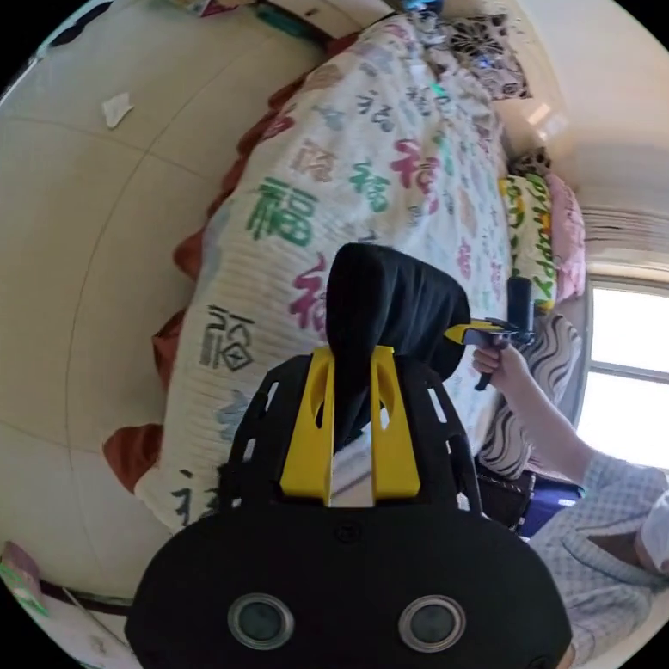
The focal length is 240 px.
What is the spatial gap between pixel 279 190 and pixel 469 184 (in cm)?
95.3

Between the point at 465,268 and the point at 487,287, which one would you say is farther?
the point at 487,287

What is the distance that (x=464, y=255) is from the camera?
2.533 ft

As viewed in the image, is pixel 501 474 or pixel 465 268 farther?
pixel 501 474

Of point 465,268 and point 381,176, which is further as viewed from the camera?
point 465,268

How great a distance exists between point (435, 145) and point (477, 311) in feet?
2.109

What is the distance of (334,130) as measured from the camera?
12.90 inches

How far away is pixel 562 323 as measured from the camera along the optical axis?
1.123 metres

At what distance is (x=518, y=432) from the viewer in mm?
1061

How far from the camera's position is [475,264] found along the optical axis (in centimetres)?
84.0

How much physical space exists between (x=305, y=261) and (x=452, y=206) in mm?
684

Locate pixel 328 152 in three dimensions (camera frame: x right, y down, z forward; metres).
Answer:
(-0.016, -0.291, 0.325)

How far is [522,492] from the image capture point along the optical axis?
92.5 centimetres

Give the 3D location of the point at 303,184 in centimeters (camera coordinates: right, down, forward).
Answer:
(-4.7, -21.0, 30.2)

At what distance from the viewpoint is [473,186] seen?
2.760ft

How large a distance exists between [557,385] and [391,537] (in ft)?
5.599

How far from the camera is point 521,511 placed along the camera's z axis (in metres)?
0.830

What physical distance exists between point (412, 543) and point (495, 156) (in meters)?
1.868

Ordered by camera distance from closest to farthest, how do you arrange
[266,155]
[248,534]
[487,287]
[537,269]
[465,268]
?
[248,534] < [266,155] < [465,268] < [487,287] < [537,269]

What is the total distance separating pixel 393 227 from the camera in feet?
1.467

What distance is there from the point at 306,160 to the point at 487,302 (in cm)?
98.4

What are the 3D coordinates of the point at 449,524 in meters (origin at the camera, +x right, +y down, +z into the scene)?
(0.027, 0.046, 0.043)

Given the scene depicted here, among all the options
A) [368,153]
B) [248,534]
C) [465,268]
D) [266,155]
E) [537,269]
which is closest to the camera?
[248,534]
